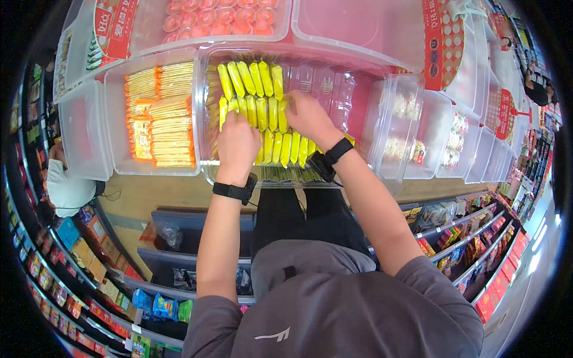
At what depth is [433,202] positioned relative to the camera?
1907 mm

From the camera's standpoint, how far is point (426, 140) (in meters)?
0.570

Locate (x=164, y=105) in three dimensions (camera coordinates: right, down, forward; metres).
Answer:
(-0.294, -0.164, 0.354)

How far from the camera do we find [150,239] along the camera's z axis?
132.6cm

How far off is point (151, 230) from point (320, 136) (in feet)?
5.735

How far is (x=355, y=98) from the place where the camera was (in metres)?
0.512

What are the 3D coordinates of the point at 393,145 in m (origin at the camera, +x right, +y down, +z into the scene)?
(0.351, -0.091, 0.524)

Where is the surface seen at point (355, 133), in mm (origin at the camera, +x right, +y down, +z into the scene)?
(220, -129, 551)

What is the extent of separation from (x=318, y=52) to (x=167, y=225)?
5.086 feet

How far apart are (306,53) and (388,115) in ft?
0.854

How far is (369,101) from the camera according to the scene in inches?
20.73

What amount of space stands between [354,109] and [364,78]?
4.39 inches

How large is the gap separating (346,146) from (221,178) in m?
0.246

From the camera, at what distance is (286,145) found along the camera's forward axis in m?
0.486

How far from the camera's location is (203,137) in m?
0.380

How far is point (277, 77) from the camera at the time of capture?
397 millimetres

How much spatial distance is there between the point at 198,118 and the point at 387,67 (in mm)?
464

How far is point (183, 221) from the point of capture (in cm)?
128.3
